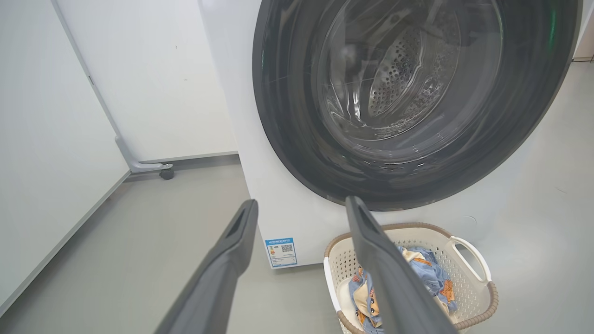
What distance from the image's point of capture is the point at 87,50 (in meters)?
0.78

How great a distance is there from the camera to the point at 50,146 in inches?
26.54

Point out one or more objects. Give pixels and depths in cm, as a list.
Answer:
- door [287,139]: 38.3 cm

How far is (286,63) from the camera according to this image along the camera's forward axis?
33.2cm

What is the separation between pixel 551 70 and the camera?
331 millimetres

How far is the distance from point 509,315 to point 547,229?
349 millimetres

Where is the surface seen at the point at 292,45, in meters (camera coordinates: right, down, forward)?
(-0.006, -0.159, 0.322)

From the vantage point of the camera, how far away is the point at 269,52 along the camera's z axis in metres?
0.32

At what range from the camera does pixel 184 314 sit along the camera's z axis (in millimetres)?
57

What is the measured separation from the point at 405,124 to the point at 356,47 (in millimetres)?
183

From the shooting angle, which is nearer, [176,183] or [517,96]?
[517,96]

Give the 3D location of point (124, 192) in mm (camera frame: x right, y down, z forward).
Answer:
(-759, 145, 1009)

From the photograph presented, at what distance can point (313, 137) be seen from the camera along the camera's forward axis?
0.40m

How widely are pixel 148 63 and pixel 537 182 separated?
57.86 inches

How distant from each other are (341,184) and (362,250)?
34.8cm

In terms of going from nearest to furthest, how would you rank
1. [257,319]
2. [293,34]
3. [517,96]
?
[293,34] → [517,96] → [257,319]

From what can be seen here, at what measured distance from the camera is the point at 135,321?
0.53 meters

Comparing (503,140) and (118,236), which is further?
(118,236)
